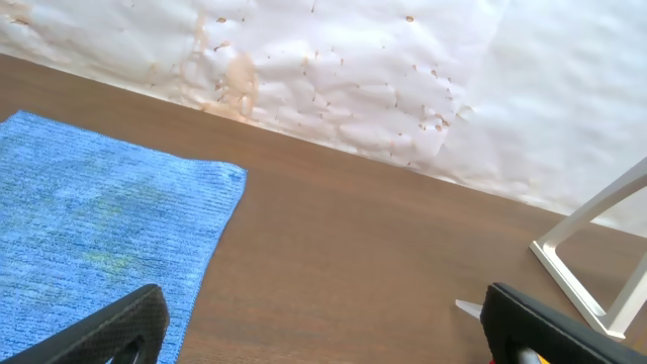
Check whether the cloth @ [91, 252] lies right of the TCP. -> No.
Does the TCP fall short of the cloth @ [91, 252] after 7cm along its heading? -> Yes.
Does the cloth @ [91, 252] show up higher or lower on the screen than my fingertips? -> Higher.
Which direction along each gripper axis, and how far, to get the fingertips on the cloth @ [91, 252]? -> Left by 20.5cm, down by 10.5cm, forward by 14.1cm.
